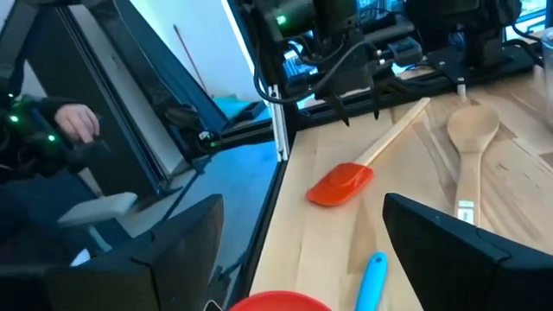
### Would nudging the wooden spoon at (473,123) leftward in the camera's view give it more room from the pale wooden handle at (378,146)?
no

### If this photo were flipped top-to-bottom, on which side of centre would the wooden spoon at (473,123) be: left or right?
right

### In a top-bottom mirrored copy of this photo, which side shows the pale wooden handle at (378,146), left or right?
right

